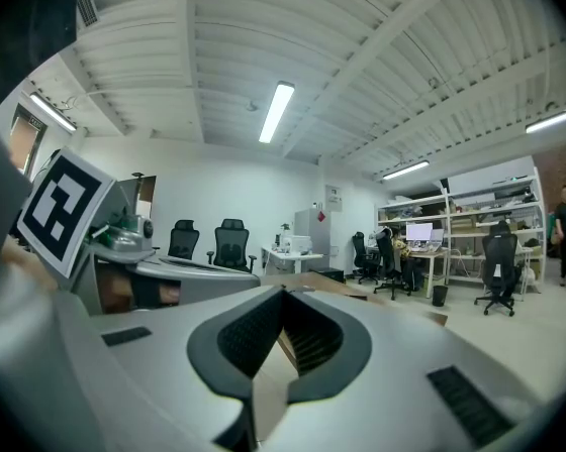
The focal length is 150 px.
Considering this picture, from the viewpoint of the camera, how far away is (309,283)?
95.0 centimetres

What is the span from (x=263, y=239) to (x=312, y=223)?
0.939 m

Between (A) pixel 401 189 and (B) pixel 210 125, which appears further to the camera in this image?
(A) pixel 401 189

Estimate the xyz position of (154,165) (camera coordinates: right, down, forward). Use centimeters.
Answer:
(-234.0, -103.0, 212.6)

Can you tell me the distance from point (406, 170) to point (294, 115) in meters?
2.547

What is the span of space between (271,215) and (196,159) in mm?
1742

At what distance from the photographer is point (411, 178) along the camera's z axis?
3.063m

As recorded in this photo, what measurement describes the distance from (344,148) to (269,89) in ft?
6.388

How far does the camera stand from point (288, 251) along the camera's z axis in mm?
1886

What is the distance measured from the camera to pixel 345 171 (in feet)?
10.905

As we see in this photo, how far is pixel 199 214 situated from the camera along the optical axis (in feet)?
7.895

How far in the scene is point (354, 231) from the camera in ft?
10.830

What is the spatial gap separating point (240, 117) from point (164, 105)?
4.080ft

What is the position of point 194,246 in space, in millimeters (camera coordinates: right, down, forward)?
(-1197, 299, 1905)

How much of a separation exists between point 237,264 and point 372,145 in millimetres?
3131

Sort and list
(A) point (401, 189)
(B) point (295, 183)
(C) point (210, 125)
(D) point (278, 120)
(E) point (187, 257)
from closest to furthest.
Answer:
(D) point (278, 120)
(E) point (187, 257)
(C) point (210, 125)
(B) point (295, 183)
(A) point (401, 189)

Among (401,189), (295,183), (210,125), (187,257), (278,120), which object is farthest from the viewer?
(401,189)

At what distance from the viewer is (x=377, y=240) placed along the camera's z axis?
91.70 inches

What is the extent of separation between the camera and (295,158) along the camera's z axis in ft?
10.141

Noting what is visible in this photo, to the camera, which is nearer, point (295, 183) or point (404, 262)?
point (404, 262)

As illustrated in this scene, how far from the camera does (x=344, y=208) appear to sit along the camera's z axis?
126.87 inches

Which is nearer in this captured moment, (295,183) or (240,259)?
(240,259)

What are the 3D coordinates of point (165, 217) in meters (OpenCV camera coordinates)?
(-1.992, -0.106, 2.203)
